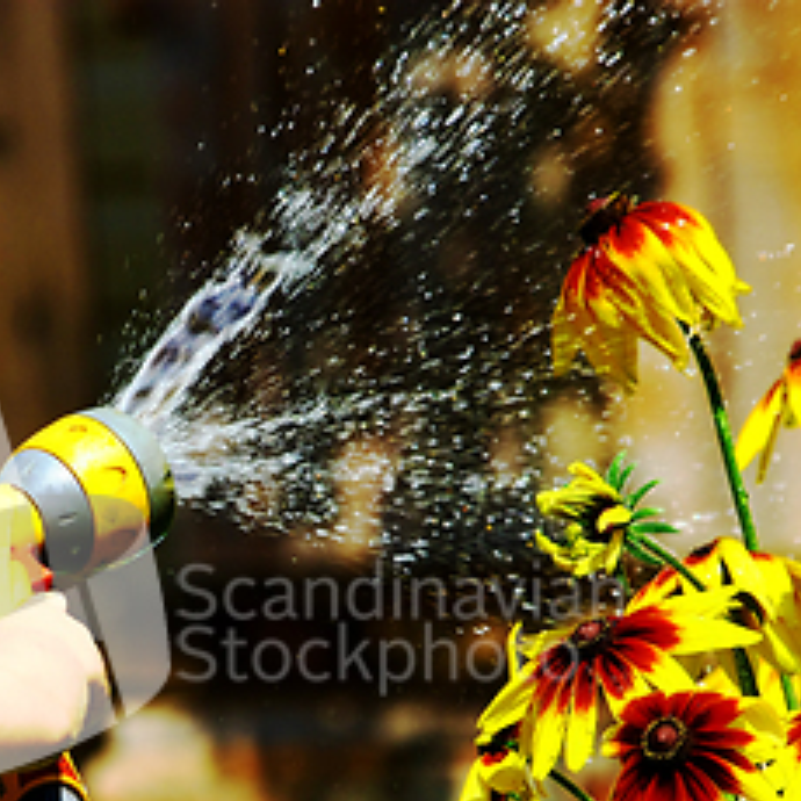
Between the surface at column 158, row 1 and the yellow hose nozzle, the greater distance from the camera belongs to the surface at column 158, row 1.
The distance from the camera to the red and yellow flower at column 607, row 670 is 37 inches.
The surface at column 67, row 454 sits 41 inches from the camera.
From where the picture was taken, the surface at column 757, row 757 is about 36 inches away.
The direct distance between the surface at column 757, row 757 and the red and yellow flower at column 607, row 670 works out to 3 inches.
The direct distance between the surface at column 158, row 1 and the yellow hose nozzle at column 15, row 527 works out to 24 inches.
The z-distance from the camera to the surface at column 40, row 510 is 40 inches.
